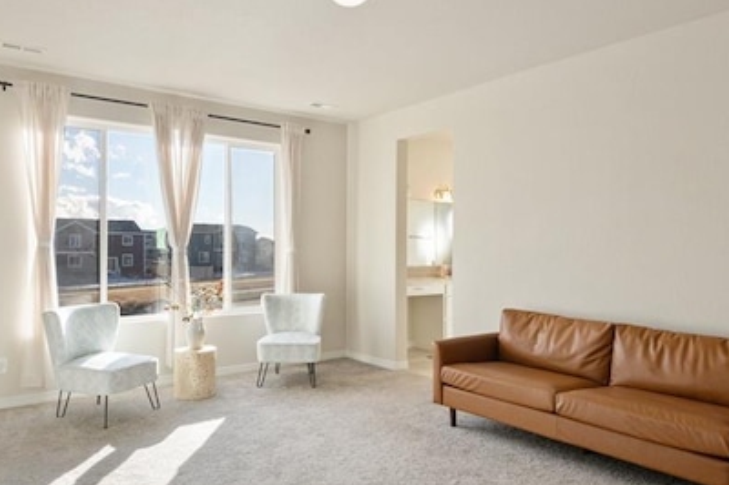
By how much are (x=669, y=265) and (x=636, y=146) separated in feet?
2.77

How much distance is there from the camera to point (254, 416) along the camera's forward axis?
4.36 meters

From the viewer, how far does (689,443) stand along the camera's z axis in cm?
282

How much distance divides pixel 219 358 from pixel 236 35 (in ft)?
10.4

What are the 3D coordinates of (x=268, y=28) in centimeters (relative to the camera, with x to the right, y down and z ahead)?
(-63, -142, 383)

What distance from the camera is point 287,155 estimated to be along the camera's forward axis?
20.2 feet

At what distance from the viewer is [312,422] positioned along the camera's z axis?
167 inches

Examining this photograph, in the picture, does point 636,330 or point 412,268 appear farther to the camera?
point 412,268

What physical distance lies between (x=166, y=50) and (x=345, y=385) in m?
3.21

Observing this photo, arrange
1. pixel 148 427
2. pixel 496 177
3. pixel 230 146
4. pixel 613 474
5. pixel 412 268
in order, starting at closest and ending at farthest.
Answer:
pixel 613 474
pixel 148 427
pixel 496 177
pixel 230 146
pixel 412 268

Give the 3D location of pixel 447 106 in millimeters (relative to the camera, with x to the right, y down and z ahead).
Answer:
(784, -1282, 5439)

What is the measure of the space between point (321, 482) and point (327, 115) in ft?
13.7

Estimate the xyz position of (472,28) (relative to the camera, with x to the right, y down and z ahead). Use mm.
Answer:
(717, -1415, 3812)

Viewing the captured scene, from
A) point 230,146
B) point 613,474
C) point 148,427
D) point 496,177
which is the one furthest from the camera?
point 230,146

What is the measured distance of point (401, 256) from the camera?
605 centimetres

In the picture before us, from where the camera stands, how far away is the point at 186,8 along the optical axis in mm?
3527

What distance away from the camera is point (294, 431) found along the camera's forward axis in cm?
403

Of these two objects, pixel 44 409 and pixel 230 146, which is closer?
pixel 44 409

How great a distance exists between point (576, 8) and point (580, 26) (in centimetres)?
30

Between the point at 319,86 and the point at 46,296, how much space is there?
2889 millimetres

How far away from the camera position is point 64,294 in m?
4.95

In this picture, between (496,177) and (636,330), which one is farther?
(496,177)

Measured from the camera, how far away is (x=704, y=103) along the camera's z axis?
362 cm
